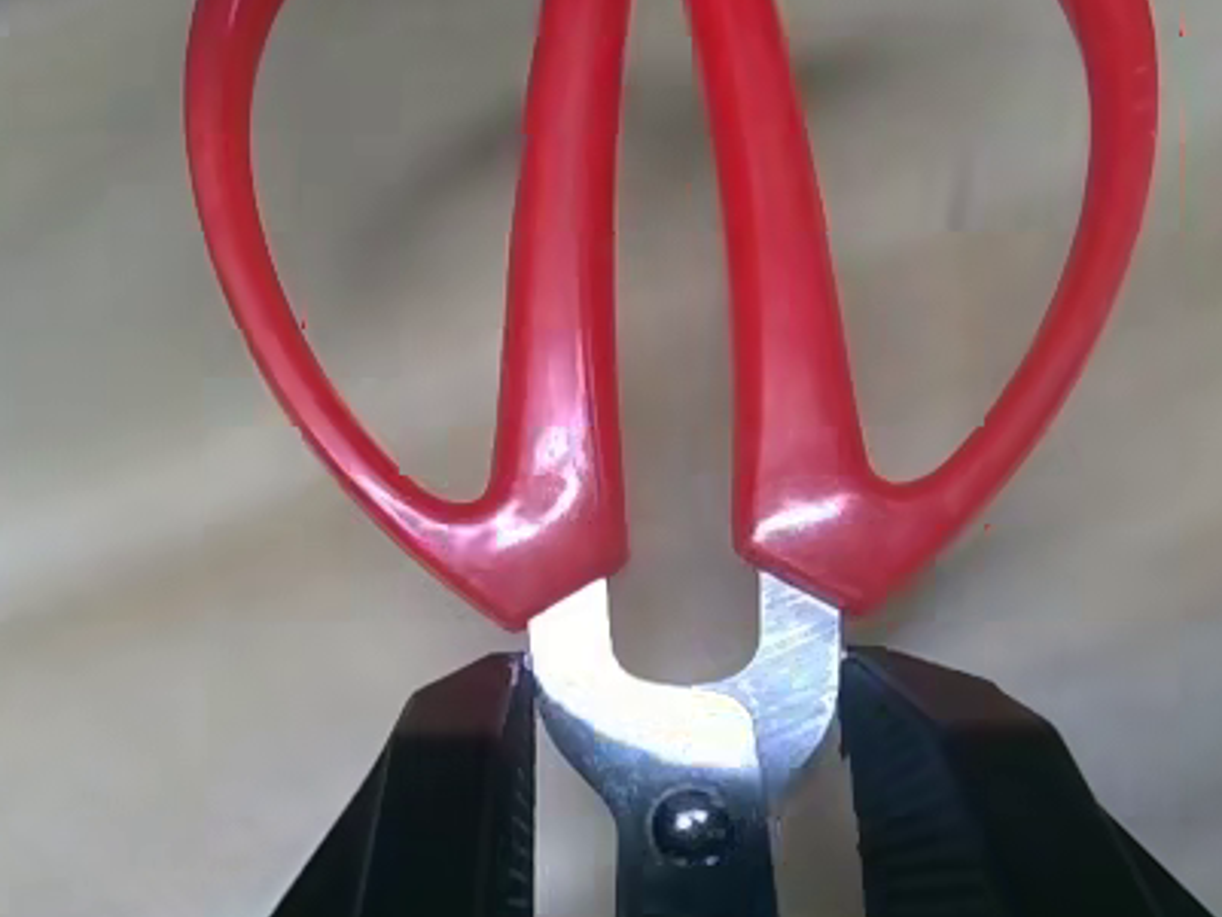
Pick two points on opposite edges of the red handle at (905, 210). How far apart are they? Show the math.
Real size ≈ 3.5 cm
Edges: (726, 232), (1147, 181)
Size in the image = √((1147 - 726)² + (232 - 181)²) = 424 px
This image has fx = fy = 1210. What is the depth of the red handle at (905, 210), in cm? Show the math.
Distance = focal length × real size / size in the image = 1210 × 3.5 / 424 = 10.0 cm
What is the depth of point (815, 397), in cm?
9.1
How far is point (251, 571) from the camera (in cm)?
15.8
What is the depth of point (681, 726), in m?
0.09
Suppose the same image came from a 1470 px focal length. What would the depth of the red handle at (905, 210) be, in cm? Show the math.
Distance = focal length × real size / size in the image = 1470 × 3.5 / 424 = 12.1 cm
